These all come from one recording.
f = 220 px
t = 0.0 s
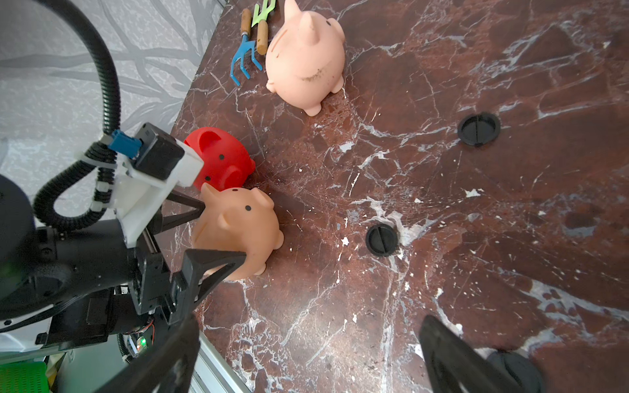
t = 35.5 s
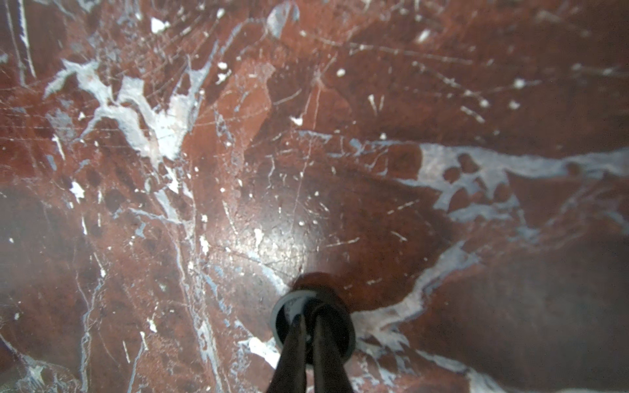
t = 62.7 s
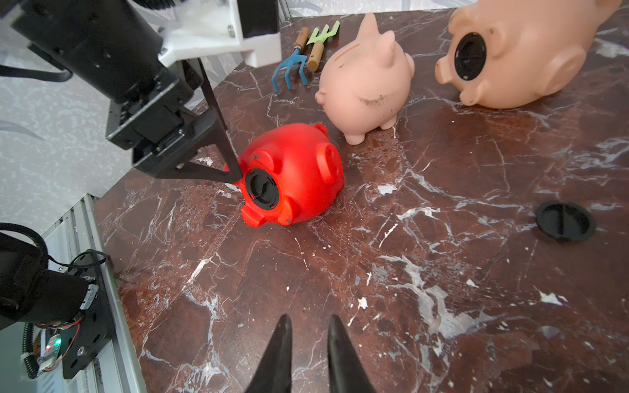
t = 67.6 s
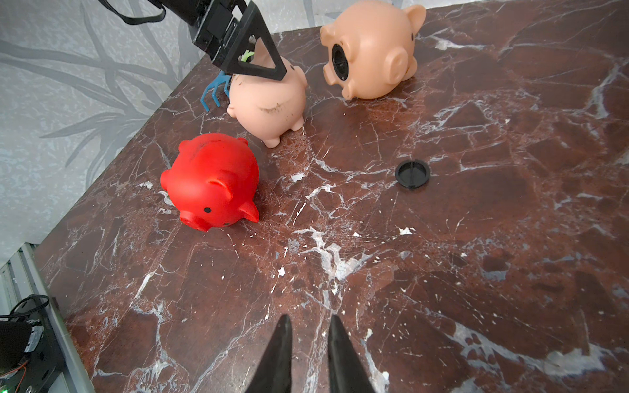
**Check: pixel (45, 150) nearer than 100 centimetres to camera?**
yep

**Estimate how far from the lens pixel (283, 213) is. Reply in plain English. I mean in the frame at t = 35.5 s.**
The depth at pixel (283, 213) is 9.2 centimetres.

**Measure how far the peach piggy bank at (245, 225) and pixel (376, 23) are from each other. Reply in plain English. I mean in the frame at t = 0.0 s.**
A straight line from the peach piggy bank at (245, 225) to pixel (376, 23) would be 35.0 centimetres long.

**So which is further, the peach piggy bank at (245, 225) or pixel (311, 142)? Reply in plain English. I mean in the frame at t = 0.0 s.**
Measured from the camera, the farther of the peach piggy bank at (245, 225) and pixel (311, 142) is pixel (311, 142).

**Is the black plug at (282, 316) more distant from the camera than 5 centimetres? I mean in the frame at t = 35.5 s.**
yep

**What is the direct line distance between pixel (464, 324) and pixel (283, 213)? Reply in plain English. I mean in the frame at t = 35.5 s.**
distance from pixel (464, 324) to pixel (283, 213) is roughly 7.9 centimetres

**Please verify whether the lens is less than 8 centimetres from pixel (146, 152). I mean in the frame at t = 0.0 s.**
nope

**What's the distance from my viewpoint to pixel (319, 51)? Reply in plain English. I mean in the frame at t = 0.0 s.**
Along the camera's viewing axis, pixel (319, 51) is 28.3 centimetres out.

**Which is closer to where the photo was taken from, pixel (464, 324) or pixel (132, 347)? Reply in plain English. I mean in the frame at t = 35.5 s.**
The nearer to the camera, of pixel (464, 324) and pixel (132, 347), is pixel (464, 324).

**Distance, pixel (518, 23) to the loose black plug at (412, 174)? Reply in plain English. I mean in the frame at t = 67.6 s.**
From pixel (518, 23) to the loose black plug at (412, 174) it is 27.2 centimetres.

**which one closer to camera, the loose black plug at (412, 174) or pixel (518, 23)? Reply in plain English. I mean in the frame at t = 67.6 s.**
Comparing how far the loose black plug at (412, 174) and pixel (518, 23) are from the camera, the nearer is the loose black plug at (412, 174).

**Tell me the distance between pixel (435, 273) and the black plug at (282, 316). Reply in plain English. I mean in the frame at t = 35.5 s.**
Pixel (435, 273) and the black plug at (282, 316) sit about 6.6 centimetres from each other.

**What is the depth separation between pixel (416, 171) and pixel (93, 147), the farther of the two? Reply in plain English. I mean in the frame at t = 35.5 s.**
The depth of pixel (93, 147) minus the depth of pixel (416, 171) comes out to 3.6 centimetres.

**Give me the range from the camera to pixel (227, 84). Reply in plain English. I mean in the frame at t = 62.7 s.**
The depth of pixel (227, 84) is 58.0 centimetres.

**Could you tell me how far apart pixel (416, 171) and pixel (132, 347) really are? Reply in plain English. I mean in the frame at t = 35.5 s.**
Straight-line distance, pixel (416, 171) to pixel (132, 347): 18.6 centimetres.

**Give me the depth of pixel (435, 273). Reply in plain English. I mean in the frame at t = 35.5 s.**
Pixel (435, 273) is at a depth of 8.1 centimetres.

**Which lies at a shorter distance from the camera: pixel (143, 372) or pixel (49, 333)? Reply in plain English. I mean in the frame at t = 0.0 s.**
Checking pixel (143, 372) against pixel (49, 333), the one with less depth is pixel (143, 372).

